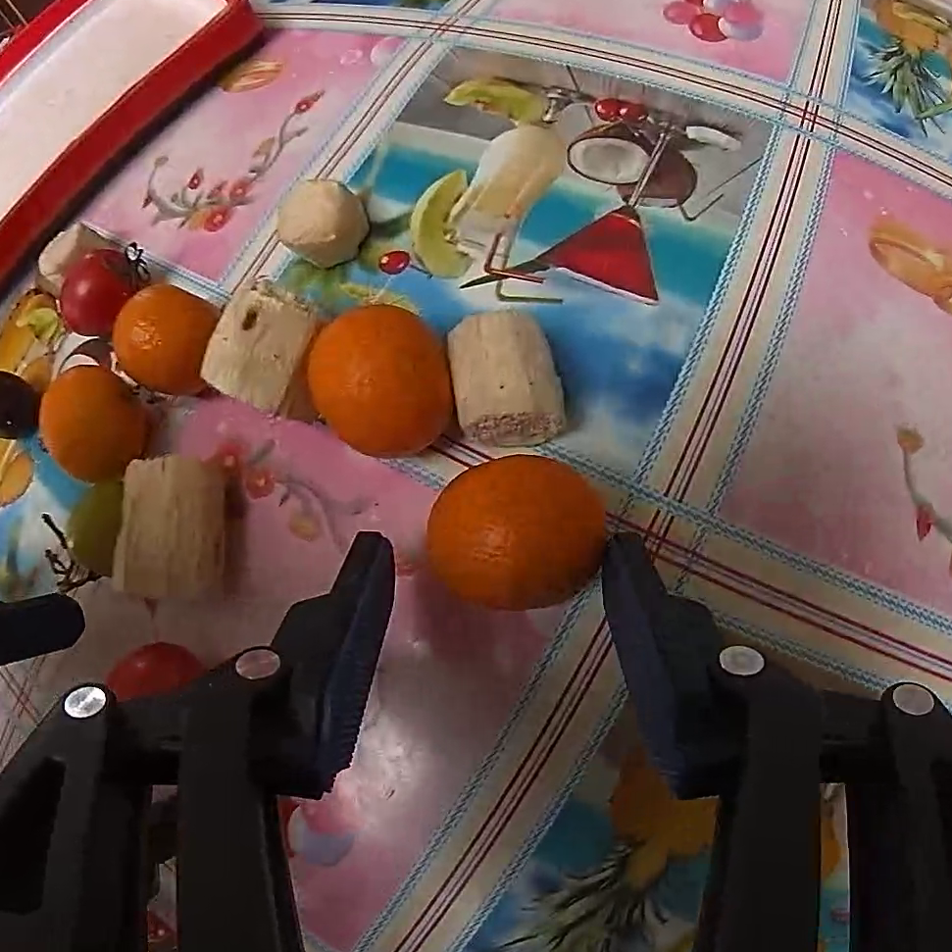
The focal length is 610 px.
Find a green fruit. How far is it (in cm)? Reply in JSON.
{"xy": [94, 522], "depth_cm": 13.7}
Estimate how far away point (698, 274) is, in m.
0.158
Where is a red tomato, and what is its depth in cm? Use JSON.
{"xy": [160, 668], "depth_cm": 12.0}
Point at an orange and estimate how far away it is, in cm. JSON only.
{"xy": [514, 534], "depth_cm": 10.8}
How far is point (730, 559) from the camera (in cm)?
13.1
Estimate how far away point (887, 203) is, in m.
0.155
